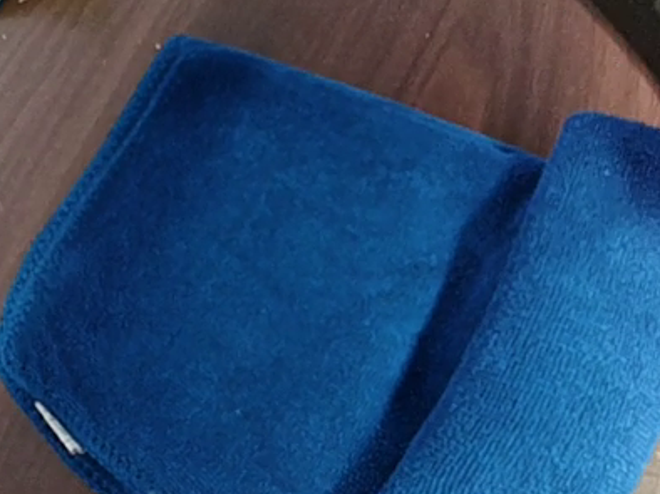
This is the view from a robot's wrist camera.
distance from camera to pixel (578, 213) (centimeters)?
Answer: 10.8 centimeters
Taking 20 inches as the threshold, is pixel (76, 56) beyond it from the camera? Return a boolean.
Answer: False
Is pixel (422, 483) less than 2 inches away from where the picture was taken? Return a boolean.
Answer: False
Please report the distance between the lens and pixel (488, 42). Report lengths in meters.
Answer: 0.186 meters
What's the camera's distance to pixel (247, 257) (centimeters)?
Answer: 16.2 centimeters
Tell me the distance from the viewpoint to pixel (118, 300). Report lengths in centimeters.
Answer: 17.0 centimeters
